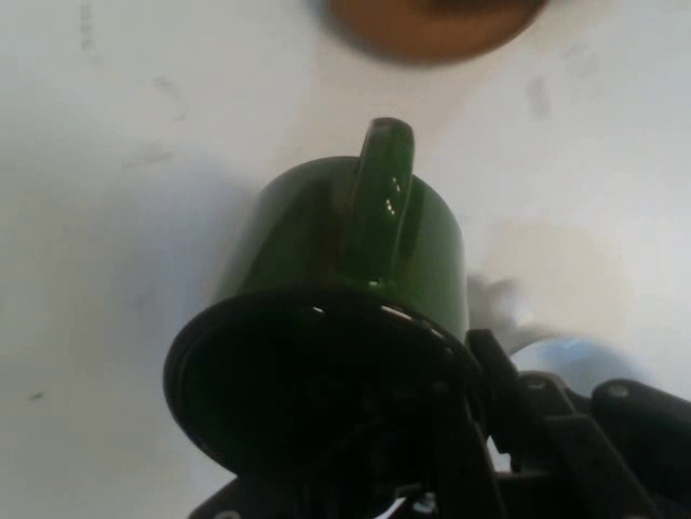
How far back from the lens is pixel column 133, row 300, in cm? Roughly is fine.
40 cm.
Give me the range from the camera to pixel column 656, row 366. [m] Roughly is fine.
0.38 m.
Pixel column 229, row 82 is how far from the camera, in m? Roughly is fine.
0.38 m.
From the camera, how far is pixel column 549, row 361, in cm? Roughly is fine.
38 cm.
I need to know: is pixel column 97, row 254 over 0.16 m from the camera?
Yes.
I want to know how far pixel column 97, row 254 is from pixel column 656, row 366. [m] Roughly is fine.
0.34 m.
